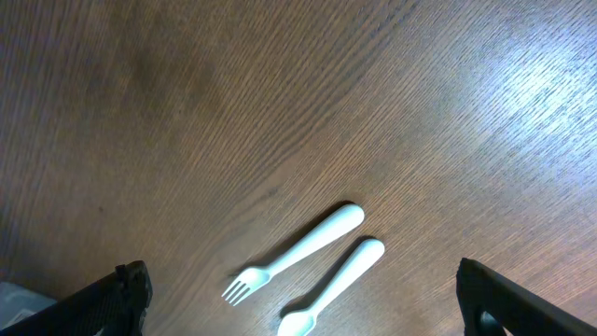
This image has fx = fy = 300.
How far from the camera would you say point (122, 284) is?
Point (122, 284) is at a depth of 8.1 centimetres.
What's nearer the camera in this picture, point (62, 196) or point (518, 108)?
Out of point (62, 196) and point (518, 108), closest to the camera is point (518, 108).
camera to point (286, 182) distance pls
Point (286, 182) is at a depth of 24.2 centimetres.
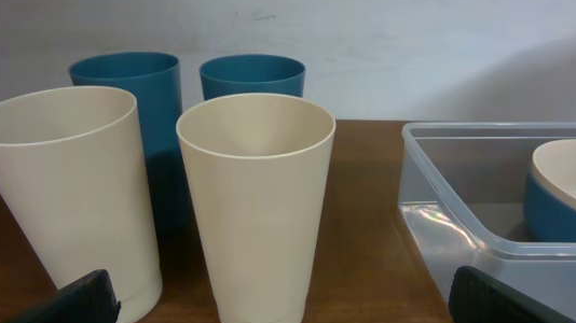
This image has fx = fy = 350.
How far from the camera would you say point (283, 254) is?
Point (283, 254) is at a depth of 20.6 centimetres.
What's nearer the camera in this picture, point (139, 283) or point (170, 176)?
Out of point (139, 283) and point (170, 176), closest to the camera is point (139, 283).
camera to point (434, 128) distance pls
Point (434, 128) is at a depth of 36.3 centimetres.
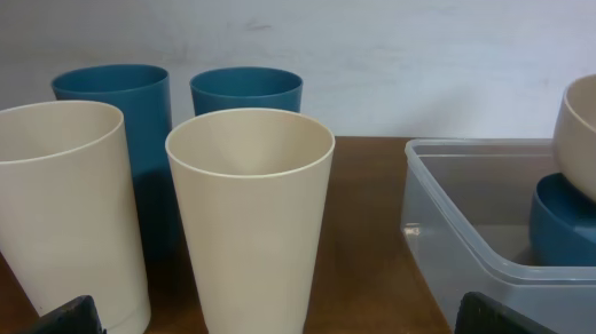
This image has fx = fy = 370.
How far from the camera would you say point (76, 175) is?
Point (76, 175) is at a depth of 18.7 centimetres.
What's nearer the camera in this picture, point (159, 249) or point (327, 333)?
Out of point (159, 249) and point (327, 333), closest to the camera is point (327, 333).
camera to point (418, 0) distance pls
Point (418, 0) is at a depth of 55.1 centimetres.
